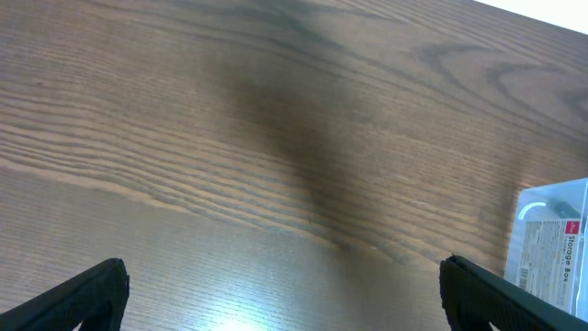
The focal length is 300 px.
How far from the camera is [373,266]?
1.048ft

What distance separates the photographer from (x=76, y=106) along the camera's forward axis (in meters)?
0.313

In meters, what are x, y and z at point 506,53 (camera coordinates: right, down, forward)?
(0.276, -0.147, 0.387)

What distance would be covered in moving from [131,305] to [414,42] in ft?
1.312

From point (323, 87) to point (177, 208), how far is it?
0.209 metres

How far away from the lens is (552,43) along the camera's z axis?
15.69 inches

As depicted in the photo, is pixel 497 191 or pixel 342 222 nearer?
pixel 342 222

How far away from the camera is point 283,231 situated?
1.033 feet

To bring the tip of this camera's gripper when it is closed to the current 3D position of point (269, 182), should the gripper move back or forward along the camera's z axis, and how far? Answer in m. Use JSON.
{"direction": "forward", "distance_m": 0.227}

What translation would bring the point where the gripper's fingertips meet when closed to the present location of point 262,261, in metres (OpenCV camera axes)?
(-0.034, 0.065, 0.212)

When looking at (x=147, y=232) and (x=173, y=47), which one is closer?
(x=147, y=232)

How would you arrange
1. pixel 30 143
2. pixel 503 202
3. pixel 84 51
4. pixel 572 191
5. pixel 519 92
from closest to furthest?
pixel 572 191
pixel 30 143
pixel 84 51
pixel 503 202
pixel 519 92

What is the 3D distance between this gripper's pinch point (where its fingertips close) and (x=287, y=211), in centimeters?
22.4

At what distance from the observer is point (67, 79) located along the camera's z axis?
31.7 cm

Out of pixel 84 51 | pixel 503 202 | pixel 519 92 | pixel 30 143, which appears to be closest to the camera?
pixel 30 143

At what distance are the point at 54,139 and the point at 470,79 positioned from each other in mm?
482

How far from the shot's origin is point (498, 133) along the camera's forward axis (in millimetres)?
365

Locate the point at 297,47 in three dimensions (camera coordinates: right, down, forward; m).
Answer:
(0.001, -0.141, 0.354)

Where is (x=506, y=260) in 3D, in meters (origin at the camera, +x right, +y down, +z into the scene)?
(0.242, 0.109, 0.339)

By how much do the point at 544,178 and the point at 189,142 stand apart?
1.384 ft

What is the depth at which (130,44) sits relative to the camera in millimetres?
331

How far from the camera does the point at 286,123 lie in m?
0.335

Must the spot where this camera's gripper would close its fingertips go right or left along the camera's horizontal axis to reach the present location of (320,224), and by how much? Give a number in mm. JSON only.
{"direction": "right", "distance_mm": 27}

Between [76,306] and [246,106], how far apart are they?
0.285m

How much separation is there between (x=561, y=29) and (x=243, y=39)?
429mm

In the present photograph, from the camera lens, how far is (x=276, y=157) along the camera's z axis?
1.074 feet

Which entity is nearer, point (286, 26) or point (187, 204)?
point (187, 204)
